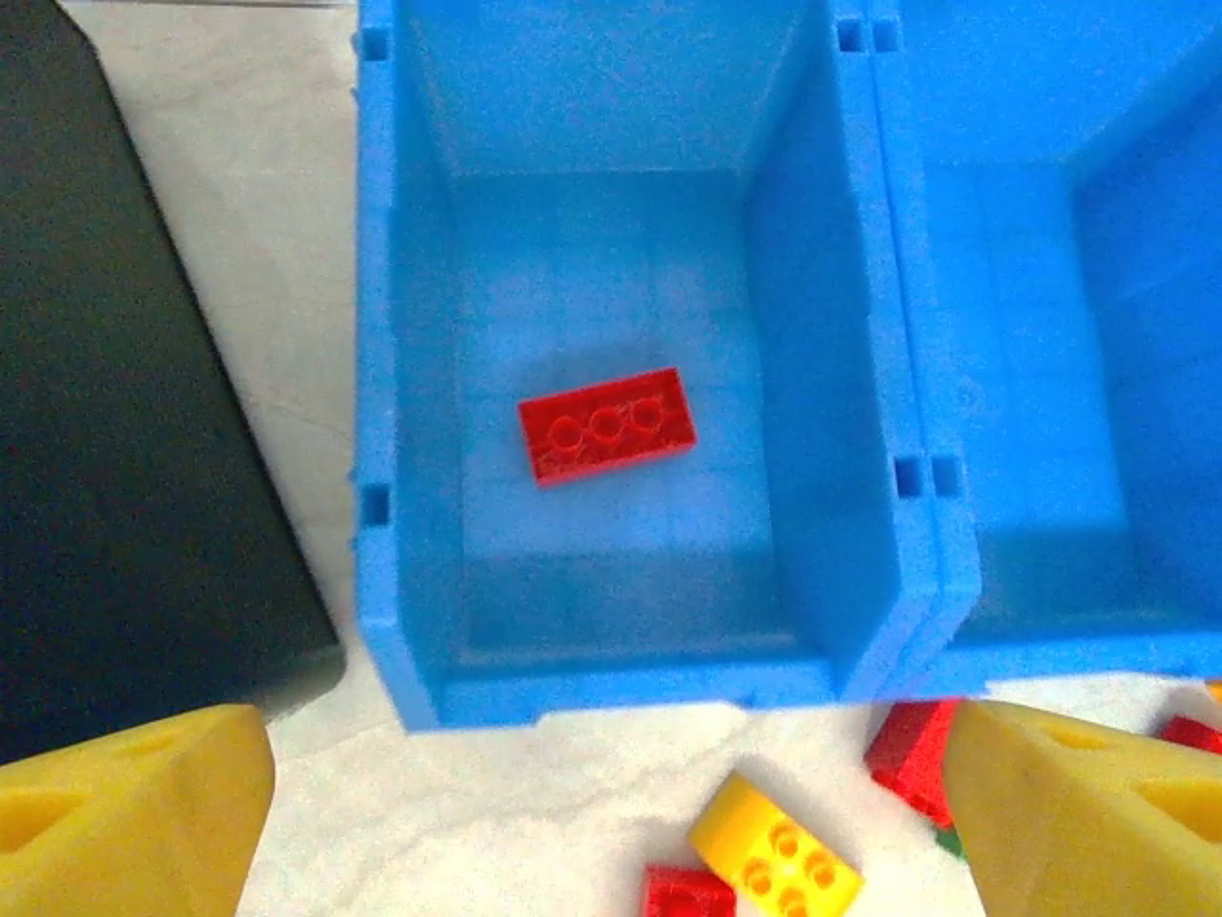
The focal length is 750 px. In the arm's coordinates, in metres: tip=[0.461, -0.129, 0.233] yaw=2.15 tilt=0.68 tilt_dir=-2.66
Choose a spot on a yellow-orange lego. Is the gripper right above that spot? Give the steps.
Yellow-orange lego: pixel (749, 841)
Going straight down, the gripper lands at: (568, 676)
Error right in the picture ≈ 0.067 m
Error up in the picture ≈ -0.062 m
Picture right, in the arm's axes = (cos(yaw), sin(yaw)) = (cos(2.15), sin(2.15)) = (-0.547, 0.837)
Picture up, in the arm's axes = (-sin(yaw), cos(yaw)) = (-0.837, -0.547)
Move = error right × picture right + error up × picture up = 0.067 × (-0.547, 0.837) + (-0.062) × (-0.837, -0.547) = (0.015, 0.090) m
Goal = tip + move = (0.461, -0.129) + (0.015, 0.090) = (0.476, -0.039) m
Distance to move = √(0.015² + 0.090²) = 0.091 m
Lined up (within 0.02 m)? 0.091 ≥ 0.02, so no
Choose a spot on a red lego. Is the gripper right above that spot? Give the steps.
Red lego: pixel (600, 428)
Going straight down, the gripper lands at: (568, 676)
Error right in the picture ≈ 0.013 m
Error up in the picture ≈ 0.089 m
Picture right, in the arm's axes = (cos(yaw), sin(yaw)) = (cos(2.15), sin(2.15)) = (-0.547, 0.837)
Picture up, in the arm's axes = (-sin(yaw), cos(yaw)) = (-0.837, -0.547)
Move = error right × picture right + error up × picture up = 0.013 × (-0.547, 0.837) + 0.089 × (-0.837, -0.547) = (-0.082, -0.038) m
Goal = tip + move = (0.461, -0.129) + (-0.082, -0.038) = (0.379, -0.167) m
Distance to move = √((-0.082)² + (-0.038)²) = 0.090 m
Lined up (within 0.02 m)? 0.090 ≥ 0.02, so no
